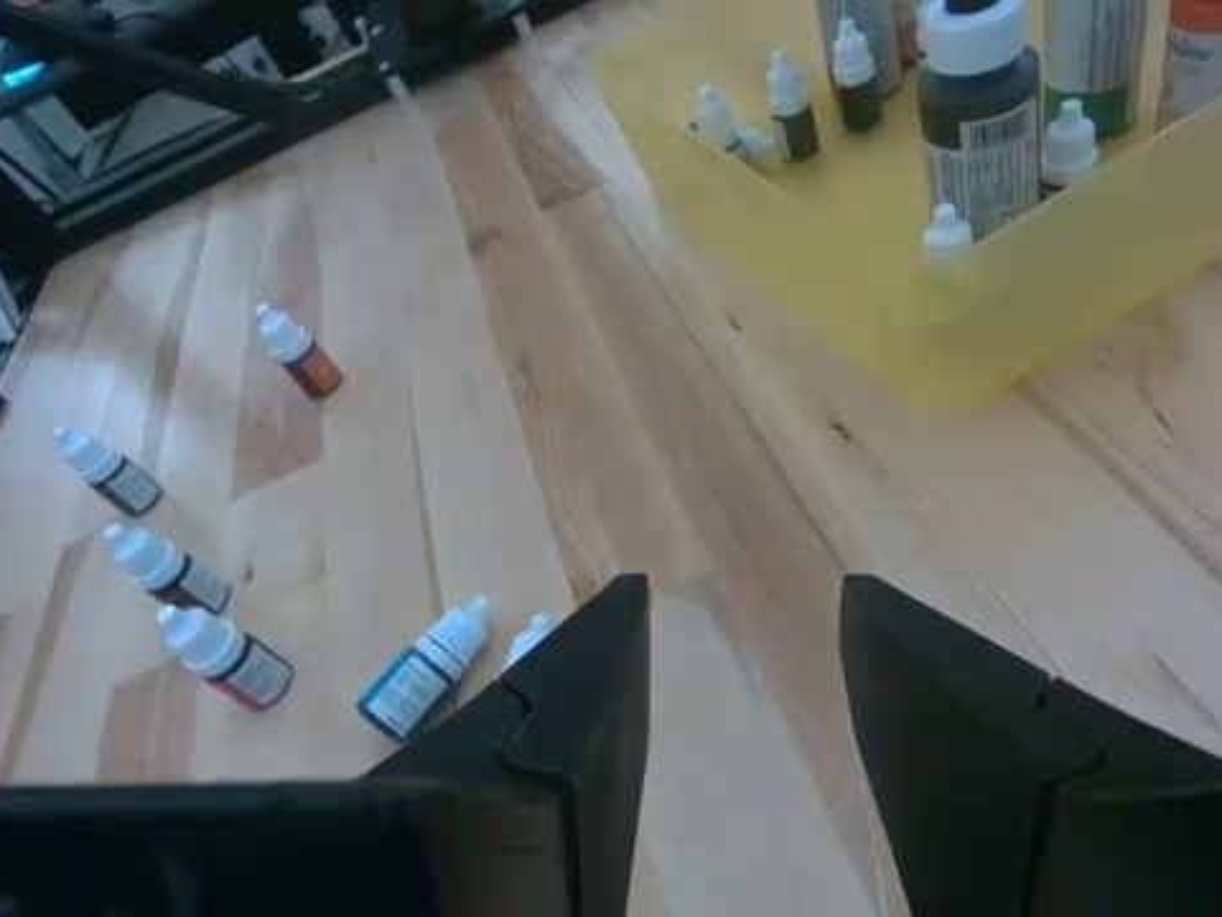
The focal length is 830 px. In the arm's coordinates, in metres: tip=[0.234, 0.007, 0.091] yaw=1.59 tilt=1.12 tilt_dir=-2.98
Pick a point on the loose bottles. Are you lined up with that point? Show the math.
Loose bottles: at (423, 668)
Going straight down, the gripper lands at: (855, 862)
Error right in the image ~ -0.116 m
Error up in the image ~ 0.060 m
Image right, in the arm's axes = (cos(yaw), sin(yaw)) = (cos(1.59), sin(1.59)) = (-0.019, 1.000)
Image up, in the arm's axes = (-sin(yaw), cos(yaw)) = (-1.000, -0.019)
Move = error right * image right + error up * image up = -0.116 * (-0.019, 1.000) + 0.060 * (-1.000, -0.019) = (-0.058, -0.117) m
Goal = tip + move = (0.234, 0.007) + (-0.058, -0.117) = (0.176, -0.110) m
Distance to move = sqrt((-0.058)**2 + (-0.117)**2) = 0.131 m
Lined up (within 0.02 m)? 0.131 >= 0.02, so no
